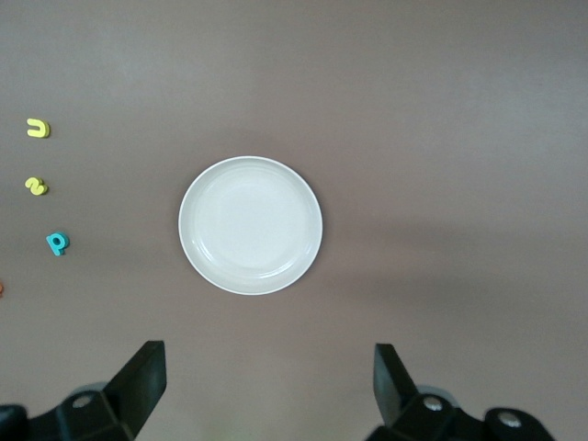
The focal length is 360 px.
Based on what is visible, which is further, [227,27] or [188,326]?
[188,326]

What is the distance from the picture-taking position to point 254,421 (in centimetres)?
59.3

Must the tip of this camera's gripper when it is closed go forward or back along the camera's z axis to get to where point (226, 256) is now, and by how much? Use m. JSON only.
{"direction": "forward", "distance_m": 0.357}

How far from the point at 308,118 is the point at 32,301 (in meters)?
0.504

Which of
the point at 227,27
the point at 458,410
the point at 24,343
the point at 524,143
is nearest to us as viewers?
the point at 458,410

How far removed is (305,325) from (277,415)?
6.84 inches

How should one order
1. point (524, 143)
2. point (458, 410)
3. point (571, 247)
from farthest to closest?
point (571, 247)
point (524, 143)
point (458, 410)

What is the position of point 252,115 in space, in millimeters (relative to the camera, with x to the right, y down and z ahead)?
(-60, -144, 479)

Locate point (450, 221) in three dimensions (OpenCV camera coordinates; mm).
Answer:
(223, 0, 512)

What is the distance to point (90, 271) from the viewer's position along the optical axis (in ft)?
1.748

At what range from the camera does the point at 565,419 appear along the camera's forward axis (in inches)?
23.11

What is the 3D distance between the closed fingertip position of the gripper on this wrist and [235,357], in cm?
43.9

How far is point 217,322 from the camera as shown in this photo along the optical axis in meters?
0.551

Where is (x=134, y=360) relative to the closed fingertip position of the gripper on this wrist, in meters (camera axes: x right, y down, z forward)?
(-0.049, -0.009, -0.034)

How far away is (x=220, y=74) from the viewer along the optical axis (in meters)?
0.468

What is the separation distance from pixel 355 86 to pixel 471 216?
248 millimetres

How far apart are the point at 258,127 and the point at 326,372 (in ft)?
1.293

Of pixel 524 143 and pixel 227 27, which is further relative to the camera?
pixel 524 143

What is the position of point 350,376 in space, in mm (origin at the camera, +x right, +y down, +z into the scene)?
(87, 249, 572)

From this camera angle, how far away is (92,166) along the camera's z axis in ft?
1.629

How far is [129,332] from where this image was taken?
55.6 cm

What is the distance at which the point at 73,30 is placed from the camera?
1.497ft

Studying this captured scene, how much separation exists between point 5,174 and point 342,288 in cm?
51.2

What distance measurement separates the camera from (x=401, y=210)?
509 mm

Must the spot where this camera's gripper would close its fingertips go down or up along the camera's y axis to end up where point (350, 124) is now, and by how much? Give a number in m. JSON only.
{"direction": "up", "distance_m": 0.192}

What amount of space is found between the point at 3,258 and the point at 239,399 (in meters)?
0.423
